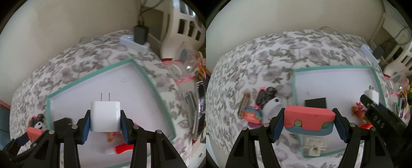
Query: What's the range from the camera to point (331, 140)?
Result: Point (331, 140) sits about 6.7 inches away.
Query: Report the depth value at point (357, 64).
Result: Depth: 10.2 inches.
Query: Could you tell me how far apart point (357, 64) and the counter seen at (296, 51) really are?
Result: Roughly 9.5 inches.
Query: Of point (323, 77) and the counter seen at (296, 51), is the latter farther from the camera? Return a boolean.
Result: True
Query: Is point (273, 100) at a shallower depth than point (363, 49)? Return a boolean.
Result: True
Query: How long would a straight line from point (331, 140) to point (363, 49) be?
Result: Somewhere around 15.7 inches.
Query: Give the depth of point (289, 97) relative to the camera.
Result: It's roughly 8.5 inches from the lens.
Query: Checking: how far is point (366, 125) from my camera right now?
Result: 6.1 inches.
